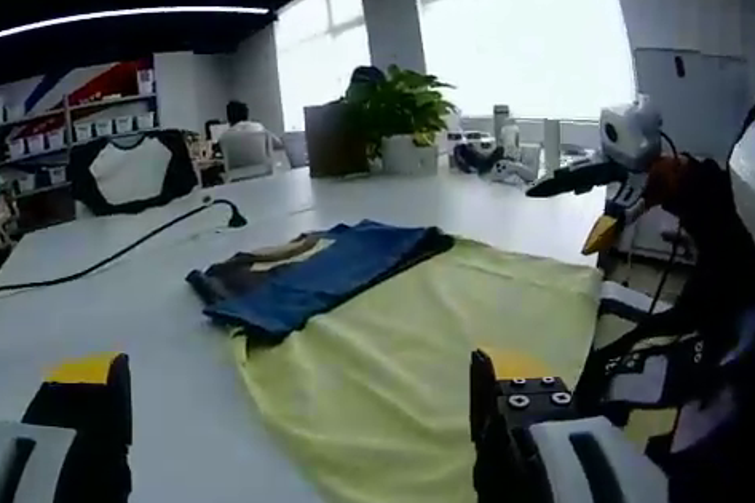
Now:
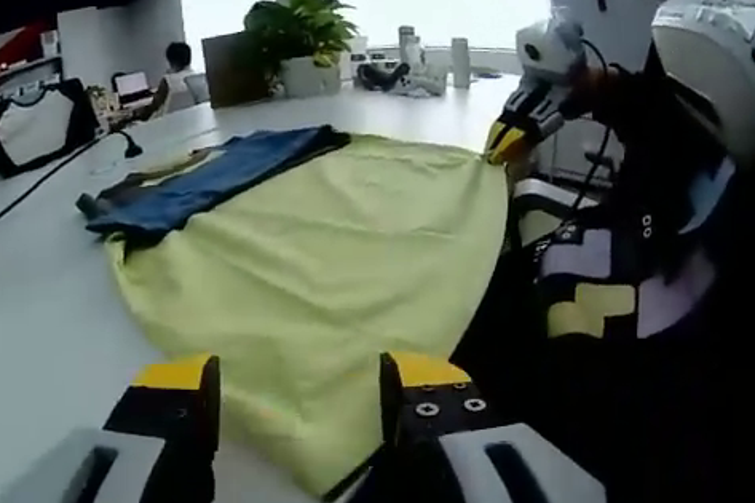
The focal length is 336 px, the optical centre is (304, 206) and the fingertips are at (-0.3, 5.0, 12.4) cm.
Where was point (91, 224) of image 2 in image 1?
[208, 309]
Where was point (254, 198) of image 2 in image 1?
[367, 306]
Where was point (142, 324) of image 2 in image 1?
[271, 429]
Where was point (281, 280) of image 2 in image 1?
[395, 399]
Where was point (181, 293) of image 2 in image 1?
[308, 403]
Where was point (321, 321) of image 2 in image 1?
[429, 443]
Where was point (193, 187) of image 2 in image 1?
[307, 283]
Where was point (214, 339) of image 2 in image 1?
[340, 452]
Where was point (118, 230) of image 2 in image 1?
[239, 325]
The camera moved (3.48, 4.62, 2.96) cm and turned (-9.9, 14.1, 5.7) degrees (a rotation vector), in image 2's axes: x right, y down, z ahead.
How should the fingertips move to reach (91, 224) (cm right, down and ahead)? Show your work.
In image 1: (208, 309)
Lens distortion: too large to triangulate
Estimated depth ≈ 26.3 cm
Right of the camera ≈ -19.5 cm
Down from the camera ≈ 1.6 cm
From the fingertips = (right, down, depth) - fingertips = (-19.5, 1.6, 26.3) - (-0.3, 5.0, 12.4) = (-19.2, -3.4, 13.9) cm
Would the fingertips close on that exact spot? no
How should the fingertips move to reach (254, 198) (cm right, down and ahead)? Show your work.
In image 1: (367, 306)
Lens distortion: too large to triangulate
Estimated depth ≈ 30.9 cm
Right of the camera = (x - centre x) * depth / focal length = (254 - 304) * 30.9 / 336 = -4.6 cm
Down from the camera = (y - centre y) * depth / focal length = (198 - 206) * 30.9 / 336 = -0.7 cm
From the fingertips = (right, down, depth) - fingertips = (-4.6, -0.7, 30.9) - (-0.3, 5.0, 12.4) = (-4.3, -5.7, 18.5) cm
Would the fingertips close on that exact spot? no
